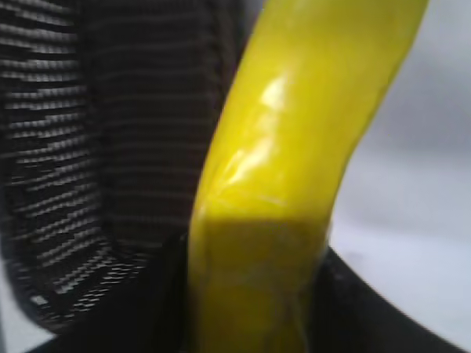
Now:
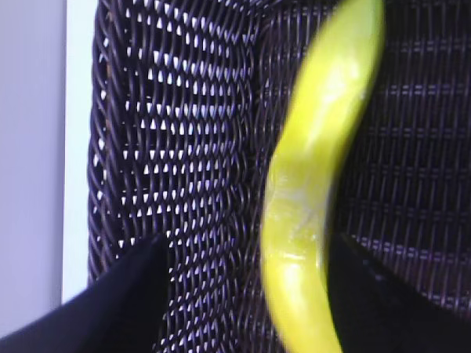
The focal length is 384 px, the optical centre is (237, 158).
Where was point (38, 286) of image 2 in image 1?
out of view
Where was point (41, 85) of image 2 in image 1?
out of view
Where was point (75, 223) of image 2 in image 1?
out of view
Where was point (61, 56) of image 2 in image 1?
out of view
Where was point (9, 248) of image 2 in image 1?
out of view
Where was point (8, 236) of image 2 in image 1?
out of view
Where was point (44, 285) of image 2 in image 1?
out of view
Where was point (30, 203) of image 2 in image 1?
out of view
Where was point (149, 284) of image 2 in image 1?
on the gripper
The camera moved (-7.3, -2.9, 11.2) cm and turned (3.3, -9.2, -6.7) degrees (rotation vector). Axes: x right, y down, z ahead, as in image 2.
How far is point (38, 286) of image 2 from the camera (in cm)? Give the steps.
Same point in image 1: out of view, so can't triangulate
Estimated depth ≈ 35.1 cm
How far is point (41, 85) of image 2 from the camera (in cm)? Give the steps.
Same point in image 1: out of view, so can't triangulate
Estimated depth ≈ 33.3 cm
